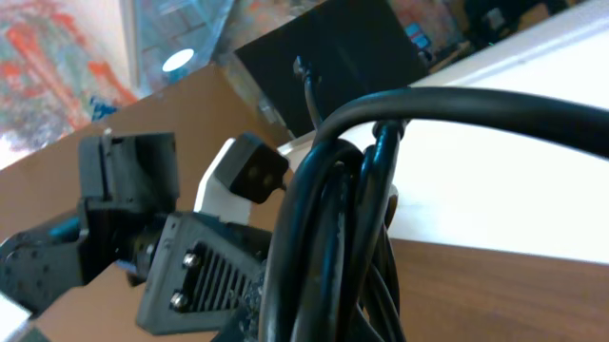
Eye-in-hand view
Work out how far the surface at (33, 73) is from the camera's viewpoint. [millimeters] No need to be exact. Answer in a sentence.
Answer:
In camera coordinates, the surface at (33, 73) has a depth of 2105 millimeters.
Please tell me whether the surface at (134, 62) or the surface at (530, 183) is farther from the camera. Answer in a sentence.
Answer:
Of the surface at (134, 62) and the surface at (530, 183), the one farther from the camera is the surface at (134, 62).
What's the distance from my viewpoint to the surface at (257, 95) in millimeters? No need to be exact. Answer in a sentence.
Answer:
Relative to the camera, the surface at (257, 95) sits at a depth of 1146 millimeters.
Report the depth value at the surface at (222, 143). [millimeters] No need to be exact. Answer in a sentence.
Answer:
Seen from the camera, the surface at (222, 143) lies at a depth of 1039 millimeters.
depth from camera for the surface at (506, 78)
[millimeters] No need to be exact. Answer in a sentence.
Answer:
The surface at (506, 78) has a depth from the camera of 438 millimeters.
